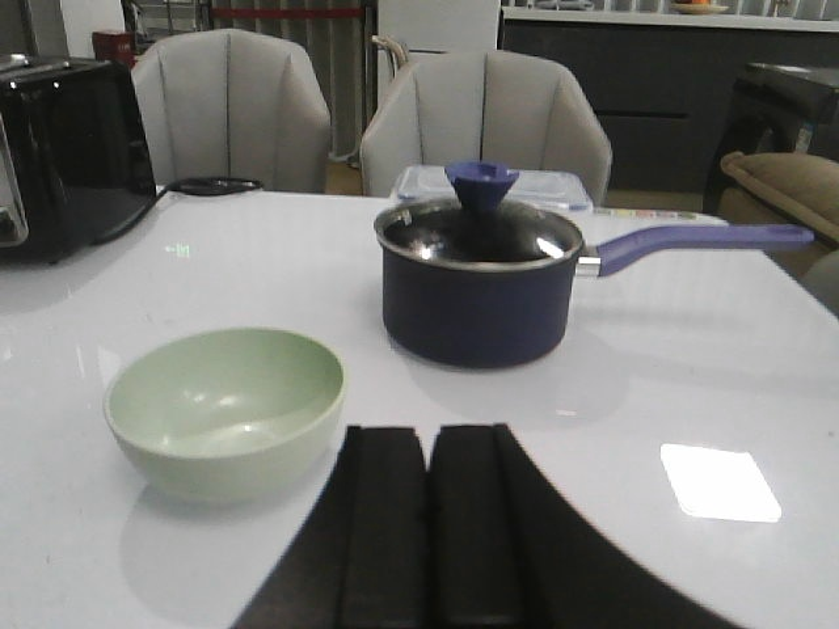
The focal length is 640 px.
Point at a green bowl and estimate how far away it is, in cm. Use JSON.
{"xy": [223, 413], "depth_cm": 45.8}
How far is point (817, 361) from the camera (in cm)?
55.0
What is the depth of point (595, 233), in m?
0.815
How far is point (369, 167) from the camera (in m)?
1.231
